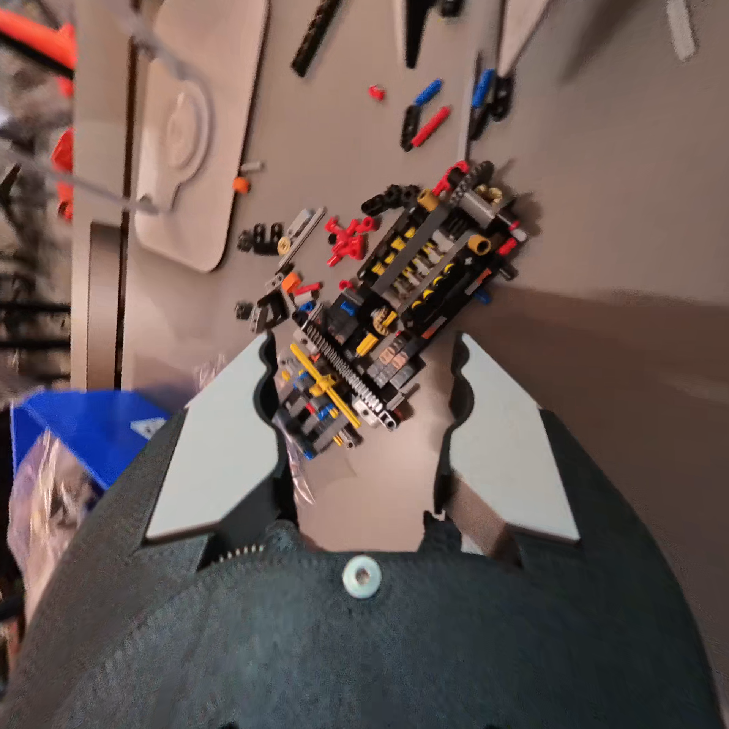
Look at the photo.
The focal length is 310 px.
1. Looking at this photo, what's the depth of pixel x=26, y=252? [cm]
about 293.5 centimetres
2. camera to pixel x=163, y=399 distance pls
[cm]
about 35.7 centimetres
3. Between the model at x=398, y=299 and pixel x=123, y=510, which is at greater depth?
the model at x=398, y=299
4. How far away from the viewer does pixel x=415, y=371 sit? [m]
about 0.187 metres
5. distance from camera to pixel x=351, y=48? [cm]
about 19.9 centimetres
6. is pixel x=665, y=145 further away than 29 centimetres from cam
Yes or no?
no
